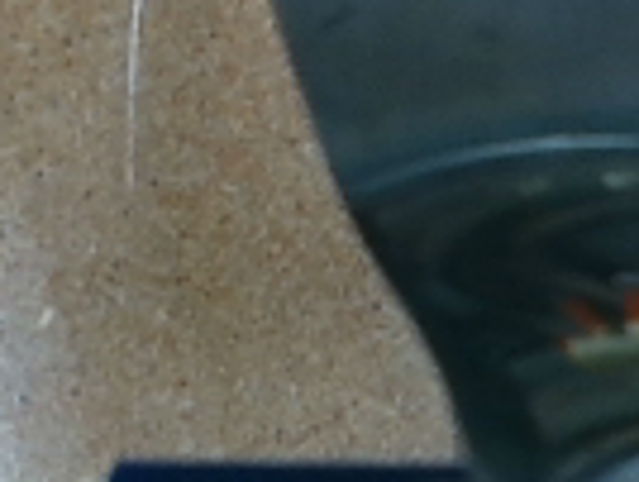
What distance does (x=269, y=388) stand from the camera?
25.1 cm

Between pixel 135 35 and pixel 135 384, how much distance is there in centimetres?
5.8

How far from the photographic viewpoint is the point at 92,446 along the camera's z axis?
251 mm

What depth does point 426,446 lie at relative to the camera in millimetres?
251

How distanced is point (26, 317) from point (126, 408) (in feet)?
0.072

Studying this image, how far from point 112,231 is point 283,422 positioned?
4.3 cm

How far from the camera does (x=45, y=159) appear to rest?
25.1cm

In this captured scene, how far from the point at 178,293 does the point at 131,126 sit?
0.029 meters

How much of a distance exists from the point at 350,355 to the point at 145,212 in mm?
42

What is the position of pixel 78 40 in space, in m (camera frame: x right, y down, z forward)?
(-0.039, -0.033, 0.252)

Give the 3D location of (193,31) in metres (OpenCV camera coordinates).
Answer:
(-0.021, -0.035, 0.252)

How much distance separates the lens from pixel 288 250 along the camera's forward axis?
9.90 inches

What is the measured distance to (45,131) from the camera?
0.252 meters

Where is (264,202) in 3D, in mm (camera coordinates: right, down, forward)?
(-9, -6, 252)

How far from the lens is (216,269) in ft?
0.825

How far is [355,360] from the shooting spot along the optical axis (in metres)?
0.251

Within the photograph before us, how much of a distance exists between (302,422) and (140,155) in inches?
2.06

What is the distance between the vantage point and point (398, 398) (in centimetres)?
25.1
